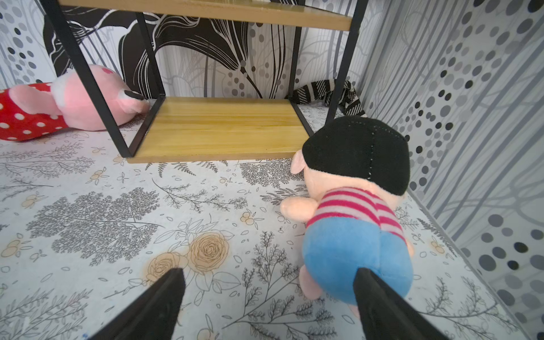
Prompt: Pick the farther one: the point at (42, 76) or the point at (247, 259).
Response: The point at (42, 76) is deeper.

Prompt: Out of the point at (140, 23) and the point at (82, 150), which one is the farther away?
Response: The point at (140, 23) is further away.

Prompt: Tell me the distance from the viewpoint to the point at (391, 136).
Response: Maybe 7 in.

